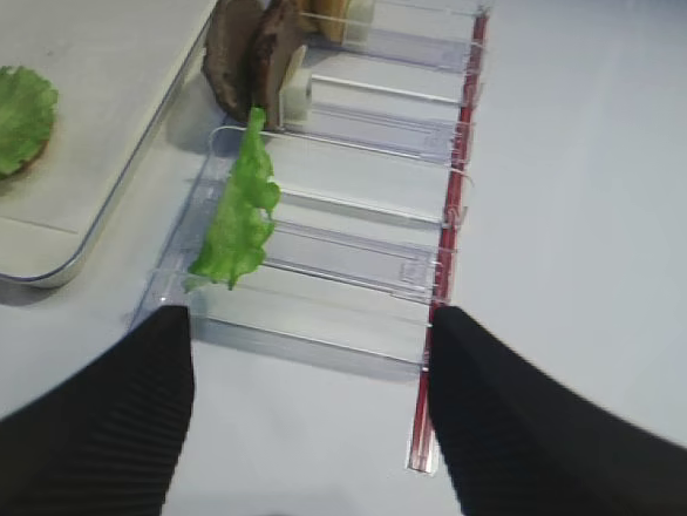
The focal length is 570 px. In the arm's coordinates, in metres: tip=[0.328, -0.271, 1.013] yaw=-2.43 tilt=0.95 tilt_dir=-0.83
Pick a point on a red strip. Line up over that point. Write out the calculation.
Red strip: pixel (422, 436)
Going straight down, the gripper lands at: (326, 485)
Gap right in the picture ≈ 0.054 m
Gap up in the picture ≈ 0.025 m
Picture right, in the arm's axes = (cos(yaw), sin(yaw)) = (cos(-2.43), sin(-2.43)) = (-0.757, -0.653)
Picture up, in the arm's axes = (-sin(yaw), cos(yaw)) = (0.653, -0.757)
Move = gap right × picture right + gap up × picture up = 0.054 × (-0.757, -0.653) + 0.025 × (0.653, -0.757) = (-0.025, -0.054) m
Target = tip + move = (0.328, -0.271) + (-0.025, -0.054) = (0.303, -0.325) m
Length of the move = √((-0.025)² + (-0.054)²) = 0.060 m
Already lined up (within 0.02 m)? 0.060 ≥ 0.02, so no
